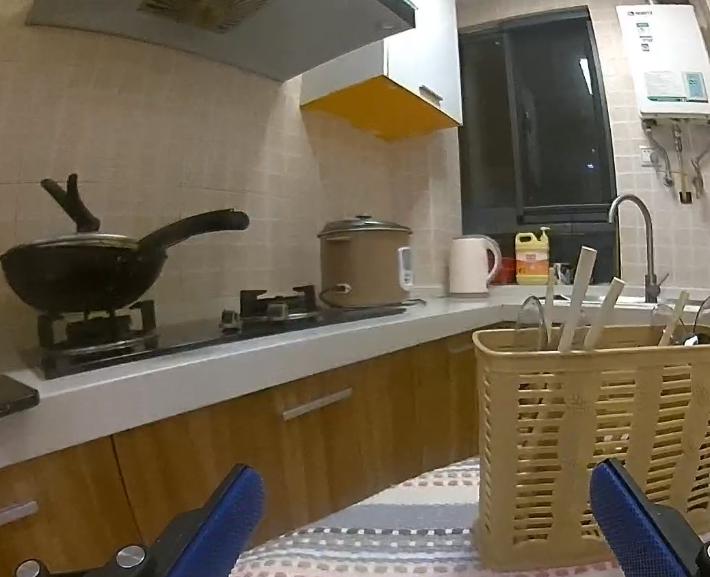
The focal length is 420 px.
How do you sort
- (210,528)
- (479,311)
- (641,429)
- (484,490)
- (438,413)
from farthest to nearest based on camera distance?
(479,311) > (438,413) > (484,490) > (641,429) > (210,528)

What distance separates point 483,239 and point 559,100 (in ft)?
2.916

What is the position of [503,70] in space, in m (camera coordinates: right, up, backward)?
(0.766, 1.265, -2.052)

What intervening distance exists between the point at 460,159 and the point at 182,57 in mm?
1655

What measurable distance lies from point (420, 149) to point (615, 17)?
4.164ft

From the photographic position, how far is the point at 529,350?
0.264 m

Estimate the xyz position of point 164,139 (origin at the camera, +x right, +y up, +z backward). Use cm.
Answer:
(-54.8, 43.2, -105.6)

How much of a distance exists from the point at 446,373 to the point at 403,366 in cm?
17.7

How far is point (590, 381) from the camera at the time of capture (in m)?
0.195

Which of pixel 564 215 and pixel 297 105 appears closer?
pixel 297 105

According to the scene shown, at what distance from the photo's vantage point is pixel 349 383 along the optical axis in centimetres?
67.5

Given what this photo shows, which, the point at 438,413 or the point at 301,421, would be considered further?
the point at 438,413

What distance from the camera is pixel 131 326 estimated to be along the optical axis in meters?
0.780

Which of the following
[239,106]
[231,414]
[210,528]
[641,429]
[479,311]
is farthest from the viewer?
[239,106]

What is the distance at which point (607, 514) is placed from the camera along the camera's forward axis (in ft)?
0.259

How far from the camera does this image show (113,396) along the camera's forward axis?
0.366 meters

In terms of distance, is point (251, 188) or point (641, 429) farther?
point (251, 188)

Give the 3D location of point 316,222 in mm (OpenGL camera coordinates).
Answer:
(-151, 252, -1600)

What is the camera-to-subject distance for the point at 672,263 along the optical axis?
1.427 metres

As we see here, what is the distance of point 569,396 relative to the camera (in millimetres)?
198

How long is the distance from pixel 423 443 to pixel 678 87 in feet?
5.719

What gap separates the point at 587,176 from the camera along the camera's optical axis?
1778mm

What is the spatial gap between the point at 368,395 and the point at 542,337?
48.7 cm
